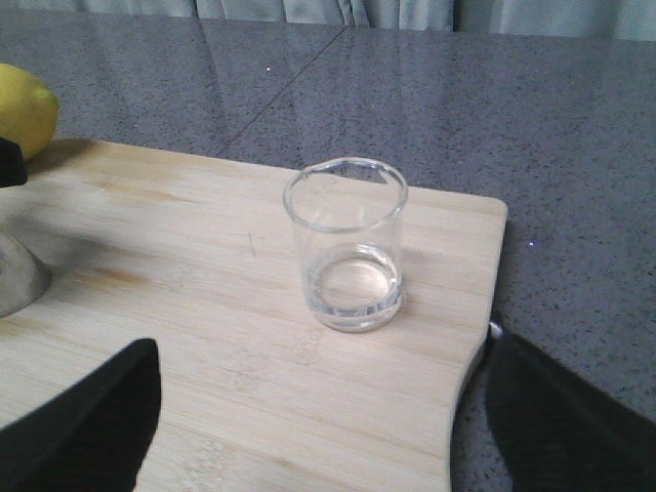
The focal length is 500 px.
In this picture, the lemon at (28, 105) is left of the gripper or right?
left

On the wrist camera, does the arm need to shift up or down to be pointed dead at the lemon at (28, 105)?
up

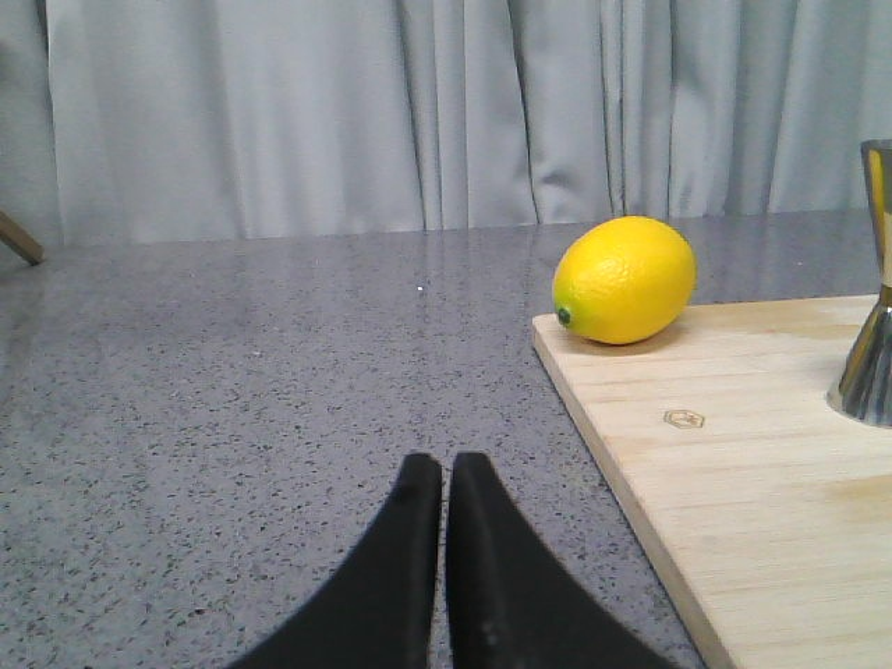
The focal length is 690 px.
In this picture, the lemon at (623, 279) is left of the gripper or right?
right

